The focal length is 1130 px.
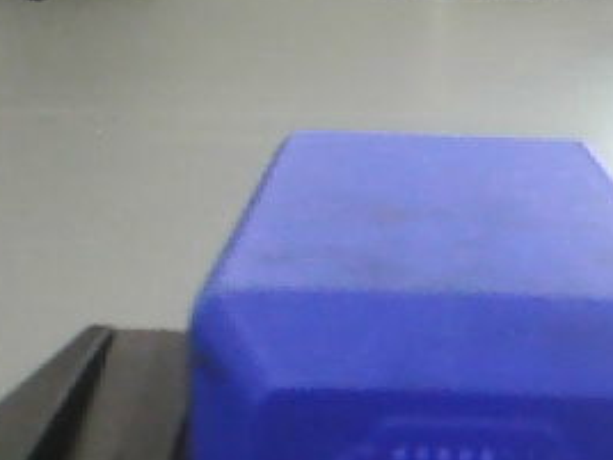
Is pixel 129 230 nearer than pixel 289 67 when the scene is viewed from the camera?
Yes

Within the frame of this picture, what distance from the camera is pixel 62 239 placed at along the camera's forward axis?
85.22 inches

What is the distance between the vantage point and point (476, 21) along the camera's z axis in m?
3.171

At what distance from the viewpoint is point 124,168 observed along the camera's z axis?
2.406 meters

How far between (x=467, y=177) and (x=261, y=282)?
30 mm

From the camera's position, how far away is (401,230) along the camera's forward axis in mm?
97

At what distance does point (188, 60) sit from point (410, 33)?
2.039 feet

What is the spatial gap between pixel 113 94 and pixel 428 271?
8.897 feet

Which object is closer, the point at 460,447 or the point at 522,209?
the point at 460,447

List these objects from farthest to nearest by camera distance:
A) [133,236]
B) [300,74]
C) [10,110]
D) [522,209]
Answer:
[300,74], [10,110], [133,236], [522,209]

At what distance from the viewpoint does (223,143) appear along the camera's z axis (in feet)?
8.243

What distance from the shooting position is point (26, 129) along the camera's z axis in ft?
8.455

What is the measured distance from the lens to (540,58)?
2.930 meters

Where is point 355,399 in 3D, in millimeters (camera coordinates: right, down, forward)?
(3, 12, 79)

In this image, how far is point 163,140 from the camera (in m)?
2.526

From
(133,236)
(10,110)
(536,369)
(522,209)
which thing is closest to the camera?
(536,369)

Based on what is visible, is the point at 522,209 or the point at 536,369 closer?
the point at 536,369

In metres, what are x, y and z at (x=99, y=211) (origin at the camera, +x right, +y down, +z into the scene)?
(-0.400, -0.037, 2.251)

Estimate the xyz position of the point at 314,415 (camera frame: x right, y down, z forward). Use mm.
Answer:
(1, 13, 80)

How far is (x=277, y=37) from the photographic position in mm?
3058

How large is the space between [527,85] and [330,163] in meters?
2.744

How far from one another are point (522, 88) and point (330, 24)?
2.123ft
